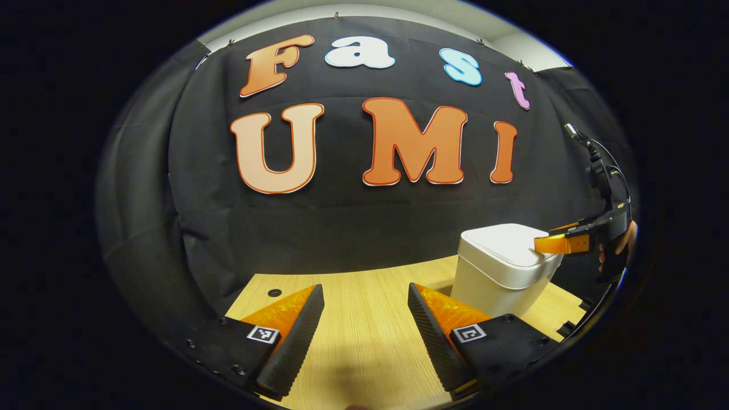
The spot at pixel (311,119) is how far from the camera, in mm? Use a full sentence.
Seen from the camera, the spot at pixel (311,119) lies at a depth of 452 millimeters.
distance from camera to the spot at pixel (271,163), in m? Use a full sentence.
The z-distance from the camera to the spot at pixel (271,163) is 0.476 meters.
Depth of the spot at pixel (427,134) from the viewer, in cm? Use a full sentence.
Relative to the camera, the spot at pixel (427,134) sits at a depth of 52.3 centimeters.
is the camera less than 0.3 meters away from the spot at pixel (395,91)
no
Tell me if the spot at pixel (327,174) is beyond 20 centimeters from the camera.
yes
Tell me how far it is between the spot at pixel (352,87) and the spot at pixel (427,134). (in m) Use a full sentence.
The real-world distance between the spot at pixel (352,87) and the spot at pixel (427,134) is approximately 0.294 meters.
